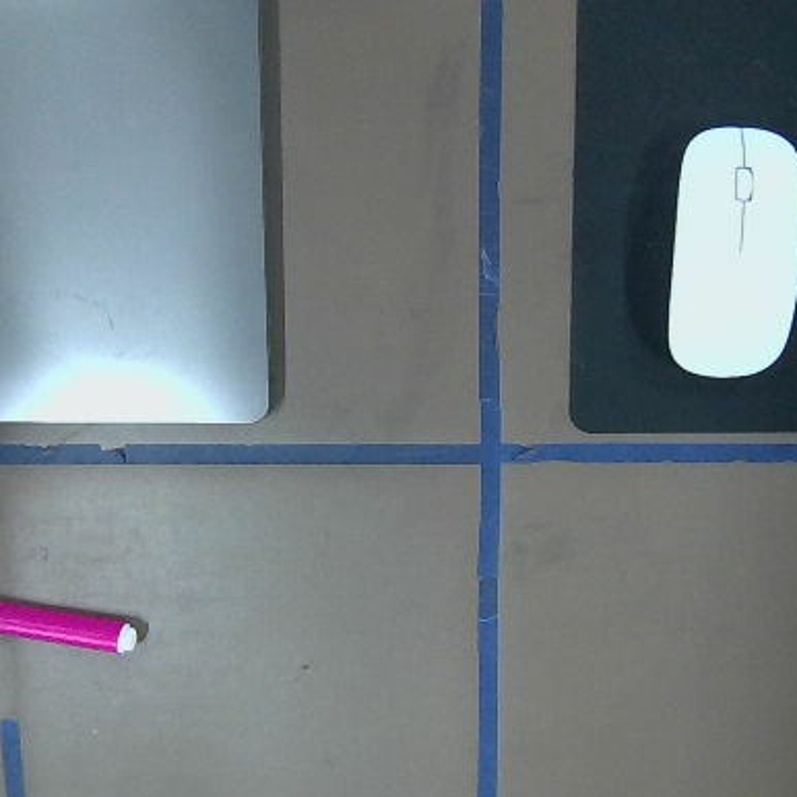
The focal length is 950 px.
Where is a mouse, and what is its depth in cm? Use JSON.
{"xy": [736, 273], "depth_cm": 43.4}
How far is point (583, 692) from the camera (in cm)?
49.4
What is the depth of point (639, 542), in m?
0.480
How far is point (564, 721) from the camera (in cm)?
49.6
